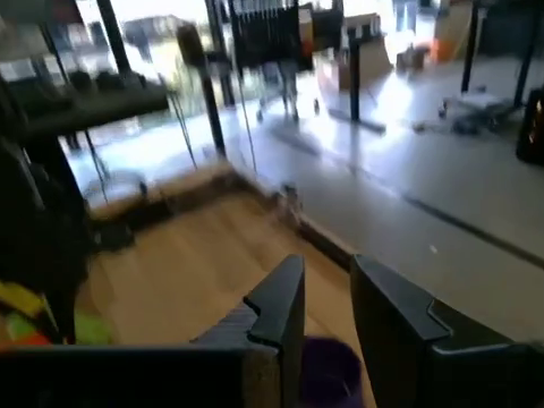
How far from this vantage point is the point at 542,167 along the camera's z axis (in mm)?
2343

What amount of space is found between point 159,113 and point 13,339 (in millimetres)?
756

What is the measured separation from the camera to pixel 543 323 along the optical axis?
54.07 inches

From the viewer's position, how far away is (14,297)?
0.33 m

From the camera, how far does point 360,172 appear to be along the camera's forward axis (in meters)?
2.58

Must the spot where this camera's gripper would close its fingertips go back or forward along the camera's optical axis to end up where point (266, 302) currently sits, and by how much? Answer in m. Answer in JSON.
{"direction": "back", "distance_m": 0.036}

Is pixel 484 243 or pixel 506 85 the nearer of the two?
pixel 484 243

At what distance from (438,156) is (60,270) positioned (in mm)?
2741

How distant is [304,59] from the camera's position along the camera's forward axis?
2578mm

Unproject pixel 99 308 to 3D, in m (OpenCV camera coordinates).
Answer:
(-0.258, 0.157, 0.565)

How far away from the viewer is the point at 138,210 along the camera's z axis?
2.487ft

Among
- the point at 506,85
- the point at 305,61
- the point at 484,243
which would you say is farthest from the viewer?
the point at 506,85

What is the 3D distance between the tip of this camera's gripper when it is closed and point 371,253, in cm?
182.5

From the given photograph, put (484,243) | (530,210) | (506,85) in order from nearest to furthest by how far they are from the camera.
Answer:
(484,243), (530,210), (506,85)

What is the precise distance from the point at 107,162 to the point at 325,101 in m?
2.17

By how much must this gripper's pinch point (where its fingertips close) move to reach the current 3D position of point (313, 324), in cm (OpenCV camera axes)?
(3.8, 14.2, 37.6)

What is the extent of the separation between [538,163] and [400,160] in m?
0.91

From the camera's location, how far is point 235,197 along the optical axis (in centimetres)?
79.8

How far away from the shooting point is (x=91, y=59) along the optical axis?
3.899ft

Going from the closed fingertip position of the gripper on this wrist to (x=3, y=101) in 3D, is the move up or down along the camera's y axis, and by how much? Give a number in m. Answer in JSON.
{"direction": "up", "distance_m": 0.103}

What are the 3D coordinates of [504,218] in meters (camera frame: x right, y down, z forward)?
(1.296, 0.079, 1.949)

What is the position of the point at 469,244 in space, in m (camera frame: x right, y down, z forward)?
(1.014, 0.207, 1.811)

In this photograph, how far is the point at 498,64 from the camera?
406.0 cm

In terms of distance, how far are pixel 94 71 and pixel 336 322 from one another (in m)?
1.11

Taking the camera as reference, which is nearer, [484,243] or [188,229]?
[188,229]

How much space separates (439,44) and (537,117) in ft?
7.14
